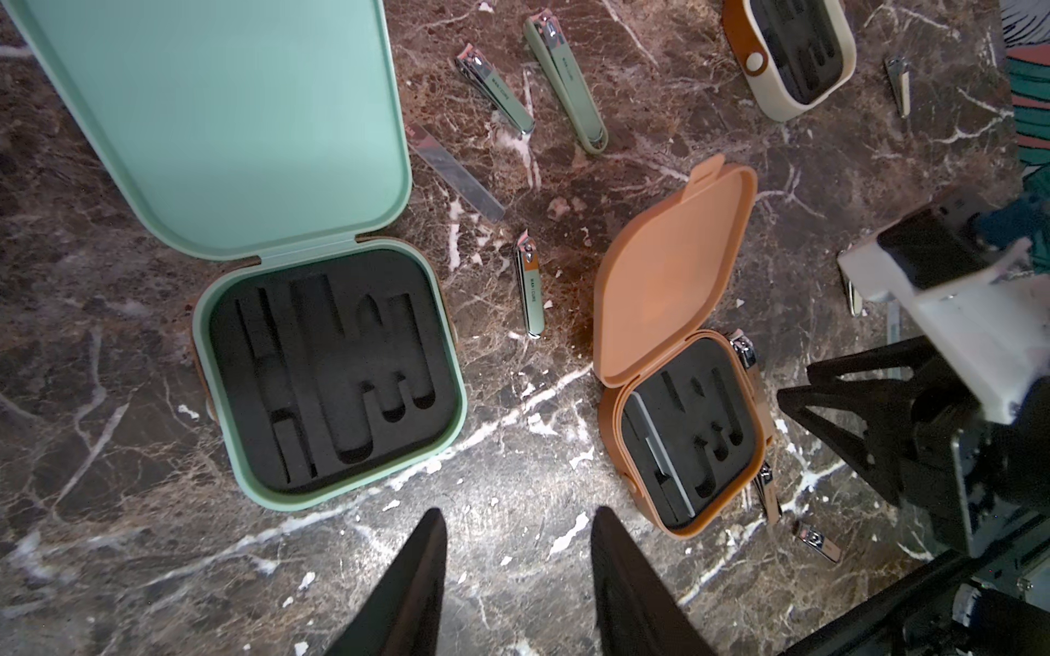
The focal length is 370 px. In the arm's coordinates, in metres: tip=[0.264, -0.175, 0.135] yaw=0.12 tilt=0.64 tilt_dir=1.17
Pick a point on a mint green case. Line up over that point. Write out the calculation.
Mint green case: at (330, 368)
Spot straight below the gripper: (447, 438)
Offset right in the picture ~ -0.056 m
Offset up in the picture ~ 0.034 m
Picture right, in the arm's axes = (cos(yaw), sin(yaw)) = (cos(0.12), sin(0.12)) = (0.993, 0.120)
Picture up, in the arm's axes = (-sin(yaw), cos(yaw)) = (-0.120, 0.993)
Move = offset right * picture right + offset up * picture up = -0.056 * (0.993, 0.120) + 0.034 * (-0.120, 0.993) = (-0.060, 0.027) m
Goal = tip + move = (0.264, -0.175) + (-0.060, 0.027) = (0.204, -0.148) m
Length of the move = sqrt((-0.060)**2 + 0.027**2) = 0.066 m
Lined up to begin with (within 0.02 m)? 0.066 >= 0.02, so no
